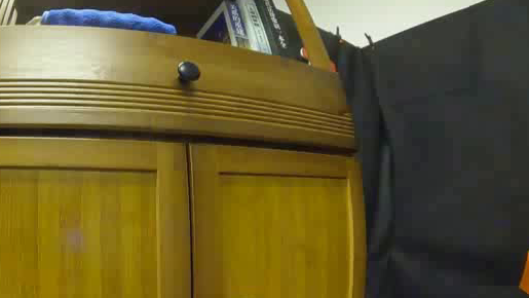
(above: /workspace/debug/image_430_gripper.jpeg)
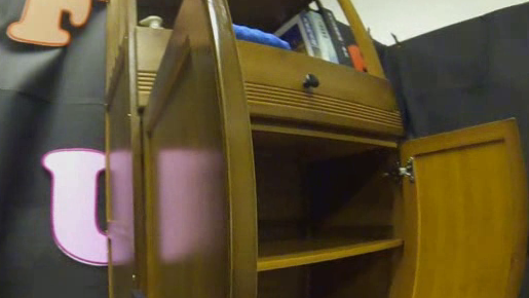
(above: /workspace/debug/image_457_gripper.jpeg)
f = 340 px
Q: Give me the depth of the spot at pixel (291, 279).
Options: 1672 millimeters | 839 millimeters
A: 839 millimeters
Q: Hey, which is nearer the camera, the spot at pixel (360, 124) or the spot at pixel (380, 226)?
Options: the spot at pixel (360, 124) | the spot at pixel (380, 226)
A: the spot at pixel (360, 124)
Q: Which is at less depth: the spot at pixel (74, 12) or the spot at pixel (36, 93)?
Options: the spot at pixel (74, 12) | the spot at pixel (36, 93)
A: the spot at pixel (36, 93)
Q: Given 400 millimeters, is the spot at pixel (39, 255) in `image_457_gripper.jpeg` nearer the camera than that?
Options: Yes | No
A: No
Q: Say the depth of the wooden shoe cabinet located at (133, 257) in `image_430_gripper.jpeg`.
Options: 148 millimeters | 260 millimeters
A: 260 millimeters
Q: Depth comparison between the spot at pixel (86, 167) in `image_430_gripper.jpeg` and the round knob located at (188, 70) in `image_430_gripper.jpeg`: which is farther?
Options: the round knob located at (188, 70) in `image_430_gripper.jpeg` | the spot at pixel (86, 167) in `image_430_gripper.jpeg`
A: the round knob located at (188, 70) in `image_430_gripper.jpeg`
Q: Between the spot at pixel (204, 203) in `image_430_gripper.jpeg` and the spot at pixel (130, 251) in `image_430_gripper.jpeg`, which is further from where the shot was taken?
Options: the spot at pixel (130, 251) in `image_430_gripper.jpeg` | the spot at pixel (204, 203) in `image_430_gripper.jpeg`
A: the spot at pixel (204, 203) in `image_430_gripper.jpeg`
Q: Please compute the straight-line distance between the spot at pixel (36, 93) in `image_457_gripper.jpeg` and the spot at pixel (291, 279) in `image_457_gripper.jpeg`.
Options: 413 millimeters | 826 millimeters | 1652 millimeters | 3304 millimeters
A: 826 millimeters
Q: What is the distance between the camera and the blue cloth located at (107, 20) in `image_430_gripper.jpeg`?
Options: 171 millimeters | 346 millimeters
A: 346 millimeters
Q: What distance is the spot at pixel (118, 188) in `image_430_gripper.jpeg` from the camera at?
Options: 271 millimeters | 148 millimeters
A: 271 millimeters
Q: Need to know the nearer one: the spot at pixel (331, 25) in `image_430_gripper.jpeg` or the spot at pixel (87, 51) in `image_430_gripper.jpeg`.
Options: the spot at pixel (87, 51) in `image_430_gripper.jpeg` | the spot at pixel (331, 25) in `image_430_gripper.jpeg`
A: the spot at pixel (87, 51) in `image_430_gripper.jpeg`
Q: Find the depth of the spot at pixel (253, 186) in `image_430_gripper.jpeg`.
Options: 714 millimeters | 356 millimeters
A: 356 millimeters
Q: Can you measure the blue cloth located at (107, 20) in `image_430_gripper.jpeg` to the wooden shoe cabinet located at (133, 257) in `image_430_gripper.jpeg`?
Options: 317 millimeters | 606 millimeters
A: 317 millimeters
